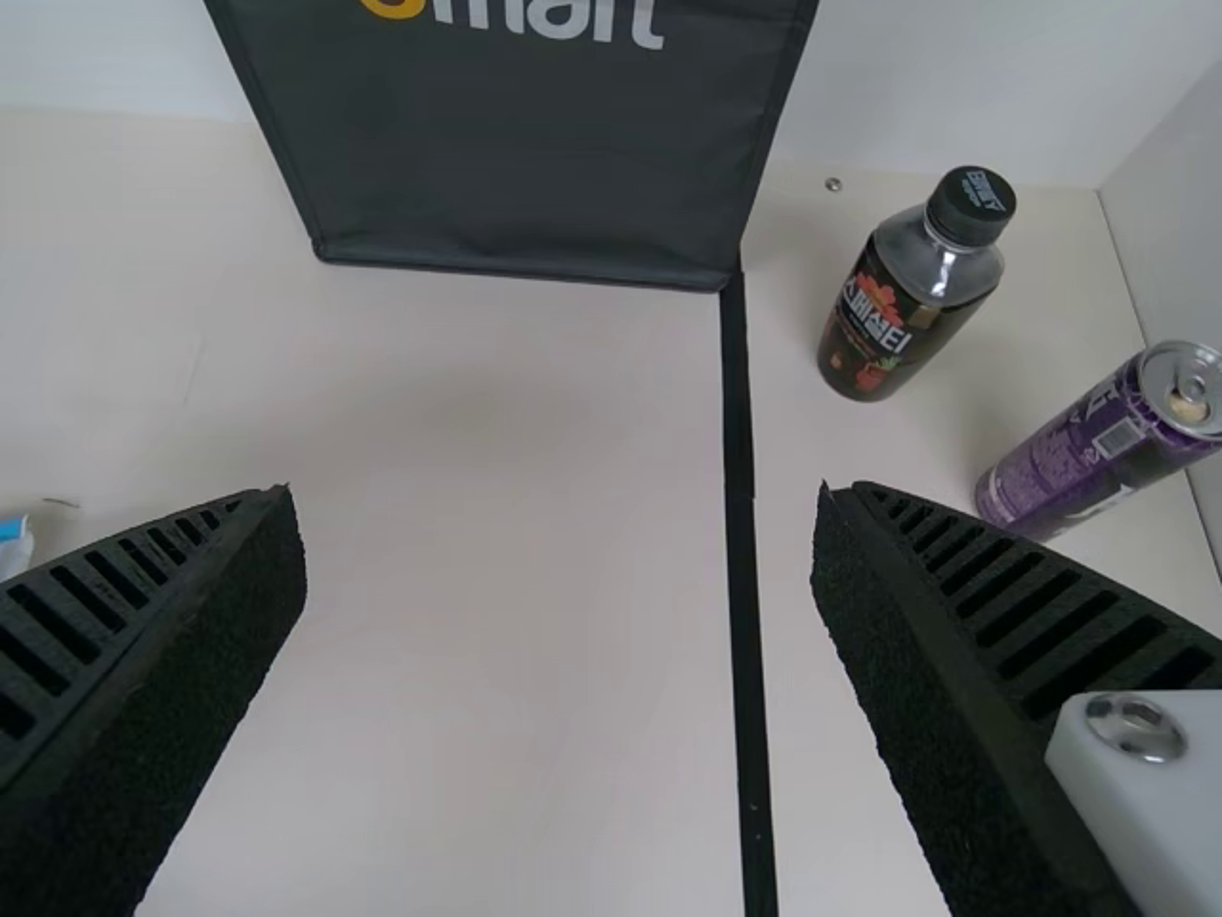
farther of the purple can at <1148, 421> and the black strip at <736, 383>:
The black strip
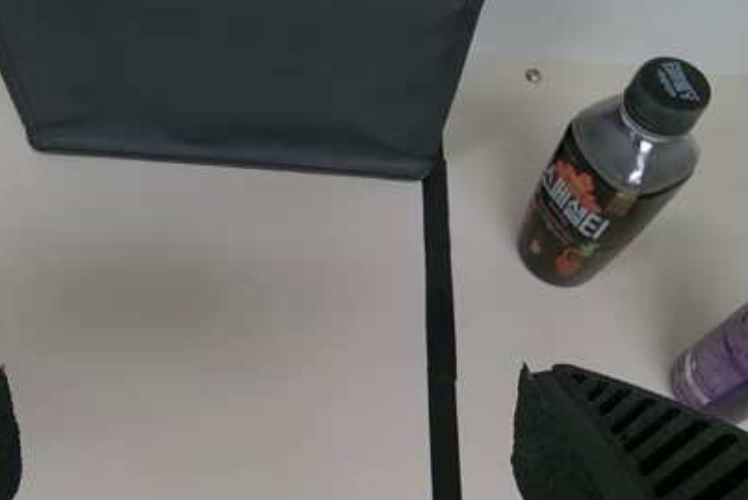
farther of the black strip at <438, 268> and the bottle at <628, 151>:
The black strip
